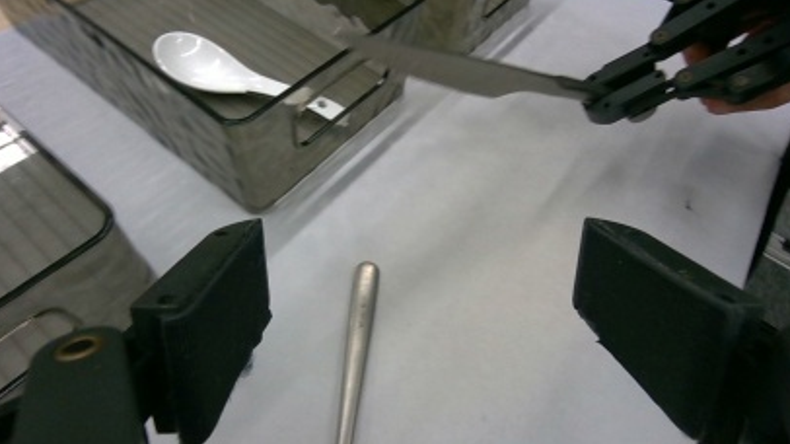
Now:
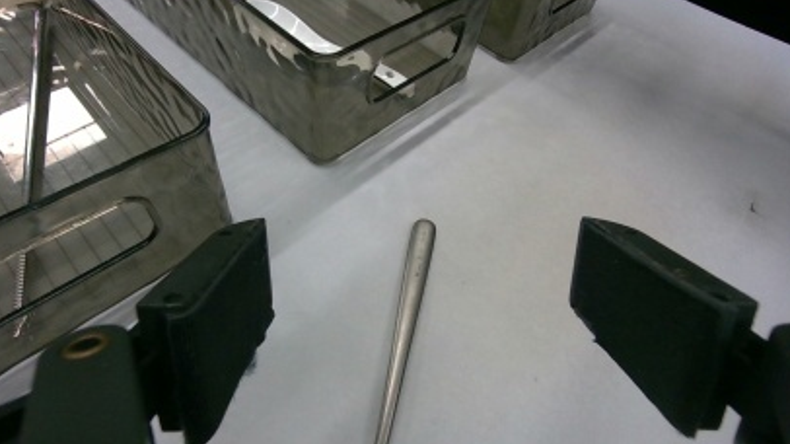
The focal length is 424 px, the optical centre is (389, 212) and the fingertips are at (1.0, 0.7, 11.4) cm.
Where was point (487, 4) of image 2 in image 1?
[413, 27]
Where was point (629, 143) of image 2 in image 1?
[571, 150]
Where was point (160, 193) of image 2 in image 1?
[76, 295]
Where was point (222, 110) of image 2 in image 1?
[148, 161]
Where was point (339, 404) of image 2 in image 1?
out of view
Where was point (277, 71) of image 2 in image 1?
[194, 128]
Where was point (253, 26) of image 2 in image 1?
[161, 85]
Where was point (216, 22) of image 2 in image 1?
[125, 76]
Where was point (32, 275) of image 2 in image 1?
out of view
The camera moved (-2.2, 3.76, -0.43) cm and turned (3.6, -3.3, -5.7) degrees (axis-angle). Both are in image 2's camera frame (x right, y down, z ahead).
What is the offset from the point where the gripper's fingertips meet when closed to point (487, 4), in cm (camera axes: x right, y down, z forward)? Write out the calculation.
Same point in image 1: (413, 27)
Lens distortion: small
Corrected for the turn = (413, 27) rotated by (-3.6, 3.3, 5.7) degrees = (453, 61)
Shift in y = 61 - 4 = 57 px
Pixels from centre = 61 - 212 = -151 px
Depth = (focal length · move down - pixels from centre · move ahead) / shift = (424 · 3.76 - (-151) · (-0.43)) / 57 = (1594.24 - 64.93) / 57 = 1529.31 / 57 = 26.8 cm
Right of the camera ≈ 6.3 cm
Down from the camera ≈ -13.3 cm
From the fingertips = (right, down, depth) - fingertips = (6.3, -13.3, 26.8) - (1.0, 0.7, 11.4) = (5.3, -14.0, 15.4) cm
Between the fingers? no
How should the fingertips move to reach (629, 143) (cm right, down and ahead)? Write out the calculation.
Same point in image 1: (571, 150)
Lens distortion: small
Corrected for the turn = (571, 150) rotated by (-3.6, 3.3, 5.7) degrees = (604, 196)
Shift in y = 196 - 143 = 53 px
Pixels from centre = 196 - 212 = -16 px
Depth = (focal length · move down - pixels from centre · move ahead) / shift = (424 · 3.76 - (-16) · (-0.43)) / 53 = (1594.24 - 6.88) / 53 = 1587.36 / 53 = 30.0 cm
Right of the camera ≈ 17.1 cm
Down from the camera ≈ -5.0 cm
From the fingertips = (right, down, depth) - fingertips = (17.1, -5.0, 30.0) - (1.0, 0.7, 11.4) = (16.1, -5.7, 18.6) cm
Between the fingers? no
